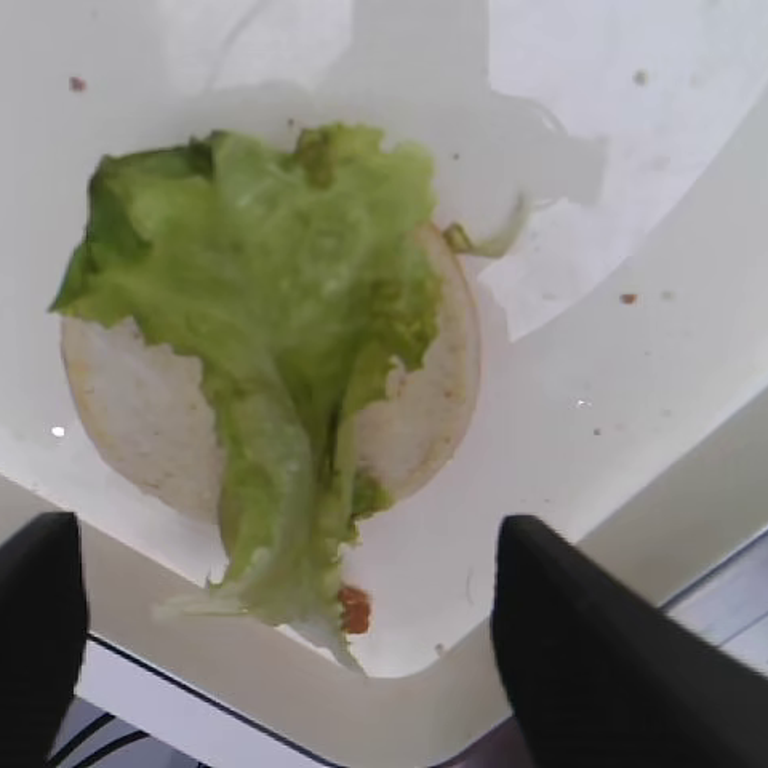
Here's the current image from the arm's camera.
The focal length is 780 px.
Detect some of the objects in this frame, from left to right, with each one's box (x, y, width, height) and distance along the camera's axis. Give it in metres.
green lettuce leaf: [51, 125, 389, 539], 0.128 m
round bread slice: [61, 227, 419, 295], 0.178 m
brown food crumb: [338, 586, 33, 49], 0.215 m

